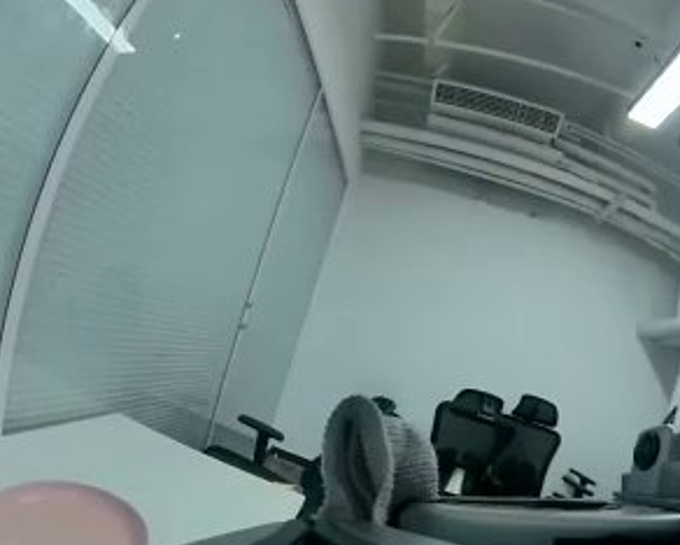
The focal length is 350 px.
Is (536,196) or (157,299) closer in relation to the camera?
(157,299)

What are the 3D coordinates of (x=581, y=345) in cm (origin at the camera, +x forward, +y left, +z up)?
(239.4, -184.1, -48.1)

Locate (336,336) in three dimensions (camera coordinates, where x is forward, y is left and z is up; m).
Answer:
(2.468, 0.021, -0.452)

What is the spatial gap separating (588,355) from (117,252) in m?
2.984

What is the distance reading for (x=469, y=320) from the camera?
97.37 inches

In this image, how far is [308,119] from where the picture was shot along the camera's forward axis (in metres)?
1.695

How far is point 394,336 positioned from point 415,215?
92.9 cm

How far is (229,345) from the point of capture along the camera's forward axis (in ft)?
4.739

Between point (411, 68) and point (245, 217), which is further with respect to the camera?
point (411, 68)

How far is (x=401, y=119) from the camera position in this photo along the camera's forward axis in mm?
2732

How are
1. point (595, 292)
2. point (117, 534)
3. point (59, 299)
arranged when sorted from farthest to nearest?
point (595, 292)
point (59, 299)
point (117, 534)

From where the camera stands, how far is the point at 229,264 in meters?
1.305

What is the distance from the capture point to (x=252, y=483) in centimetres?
69.7

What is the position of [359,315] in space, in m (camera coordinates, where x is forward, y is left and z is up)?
(2.503, -0.144, -0.304)

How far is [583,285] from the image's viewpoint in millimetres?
2511

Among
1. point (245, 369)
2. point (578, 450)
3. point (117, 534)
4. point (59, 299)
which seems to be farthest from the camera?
point (578, 450)

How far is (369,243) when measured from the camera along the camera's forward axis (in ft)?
8.667

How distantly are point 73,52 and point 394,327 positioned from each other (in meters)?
2.291

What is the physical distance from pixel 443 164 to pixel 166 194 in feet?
7.161

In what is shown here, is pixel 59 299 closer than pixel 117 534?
No

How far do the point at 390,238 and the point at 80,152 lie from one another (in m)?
2.223

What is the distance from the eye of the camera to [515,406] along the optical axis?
2.107 m

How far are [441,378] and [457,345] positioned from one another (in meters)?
0.261
